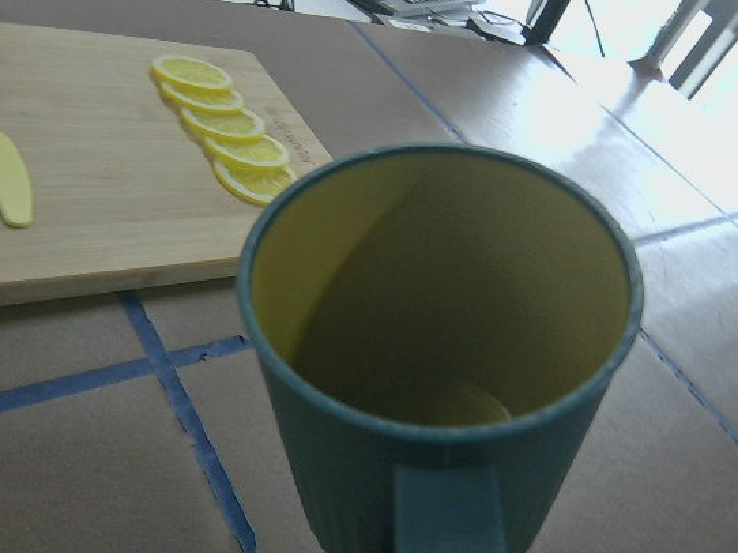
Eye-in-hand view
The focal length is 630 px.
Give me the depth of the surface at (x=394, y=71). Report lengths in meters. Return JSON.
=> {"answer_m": 0.687}
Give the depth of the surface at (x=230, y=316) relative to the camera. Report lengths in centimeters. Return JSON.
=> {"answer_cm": 35.3}
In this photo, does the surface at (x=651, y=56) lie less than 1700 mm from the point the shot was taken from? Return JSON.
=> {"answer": true}
